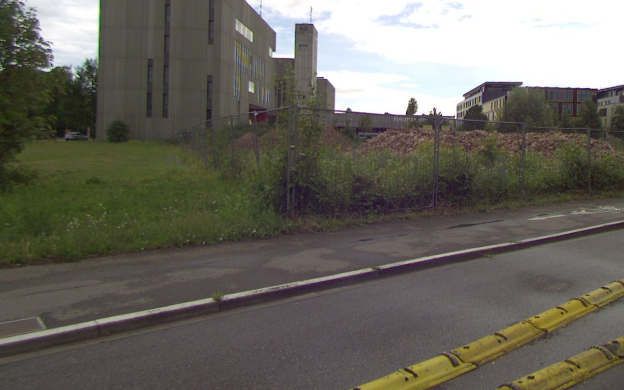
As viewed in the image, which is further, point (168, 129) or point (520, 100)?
point (168, 129)

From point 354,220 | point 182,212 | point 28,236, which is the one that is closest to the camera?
point 28,236

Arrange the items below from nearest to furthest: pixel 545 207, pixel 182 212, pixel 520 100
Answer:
pixel 182 212
pixel 545 207
pixel 520 100

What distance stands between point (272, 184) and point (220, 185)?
470 cm

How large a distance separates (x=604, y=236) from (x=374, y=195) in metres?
4.23

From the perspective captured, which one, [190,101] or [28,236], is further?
[190,101]

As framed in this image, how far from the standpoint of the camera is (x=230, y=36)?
262 ft

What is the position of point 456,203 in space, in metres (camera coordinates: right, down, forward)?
(3.20, 0.18, 11.33)

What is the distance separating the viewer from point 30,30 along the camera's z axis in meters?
12.2

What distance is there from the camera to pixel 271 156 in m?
10.2

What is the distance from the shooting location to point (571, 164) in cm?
1409

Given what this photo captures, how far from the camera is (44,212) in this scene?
30.2 feet

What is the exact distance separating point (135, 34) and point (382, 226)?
249ft

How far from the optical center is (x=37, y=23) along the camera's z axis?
12.7 metres

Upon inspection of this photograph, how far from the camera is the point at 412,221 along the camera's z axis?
945 centimetres

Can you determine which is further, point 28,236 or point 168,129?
point 168,129

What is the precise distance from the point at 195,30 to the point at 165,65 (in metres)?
6.41

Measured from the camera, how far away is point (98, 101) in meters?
78.3

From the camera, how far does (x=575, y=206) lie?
40.0 feet

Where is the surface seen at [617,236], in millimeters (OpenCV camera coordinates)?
(5540, 738, 8948)

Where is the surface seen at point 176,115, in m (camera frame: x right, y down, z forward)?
(-19.24, -11.09, 76.94)

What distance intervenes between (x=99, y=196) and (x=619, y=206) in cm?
1220

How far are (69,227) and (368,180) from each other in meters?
5.07
